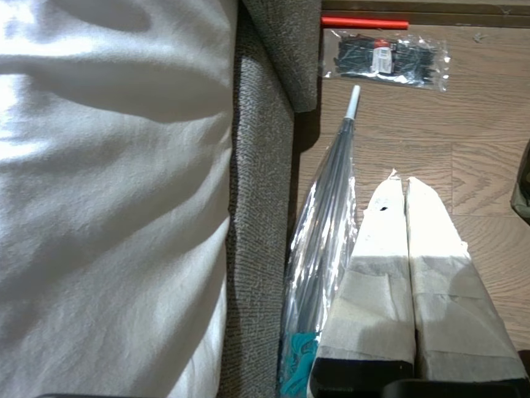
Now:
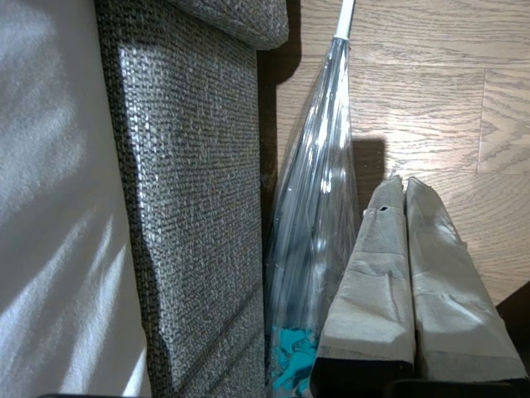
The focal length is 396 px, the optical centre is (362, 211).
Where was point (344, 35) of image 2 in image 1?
[351, 116]
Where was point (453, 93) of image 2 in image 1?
[429, 158]
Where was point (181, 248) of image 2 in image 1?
[251, 179]
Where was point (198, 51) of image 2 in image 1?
[272, 82]
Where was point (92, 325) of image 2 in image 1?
[217, 168]
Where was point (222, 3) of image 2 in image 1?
[291, 54]
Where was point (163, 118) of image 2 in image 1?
[256, 99]
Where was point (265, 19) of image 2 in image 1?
[307, 81]
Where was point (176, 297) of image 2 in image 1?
[246, 206]
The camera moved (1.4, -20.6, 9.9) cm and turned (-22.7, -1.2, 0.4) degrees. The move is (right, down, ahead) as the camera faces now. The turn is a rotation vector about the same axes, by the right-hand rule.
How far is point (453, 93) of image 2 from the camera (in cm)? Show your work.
In image 1: (429, 158)
Lens distortion: small
Corrected for the turn = (429, 158) rotated by (22.7, 1.2, -0.4) degrees = (447, -22)
Disparity in y = -22 - 93 = -115 px
Pixels from centre = -22 - 211 = -233 px
Depth = (focal length · move down - pixels from centre · move ahead) / disparity = (396 · (-20.6) - (-233) · 9.9) / (-115) = (-8157.6 - (-2306.7)) / (-115) = -5850.9 / (-115) = 50.9 cm
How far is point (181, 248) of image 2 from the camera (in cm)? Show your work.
In image 1: (251, 179)
Lens distortion: small
Corrected for the turn = (251, 179) rotated by (22.7, 1.2, -0.4) degrees = (246, 8)
Disparity in y = 8 - 248 = -240 px
Pixels from centre = 8 - 211 = -203 px
Depth = (focal length · move down - pixels from centre · move ahead) / disparity = (396 · (-20.6) - (-203) · 9.9) / (-240) = (-8157.6 - (-2009.7)) / (-240) = -6147.9 / (-240) = 25.6 cm
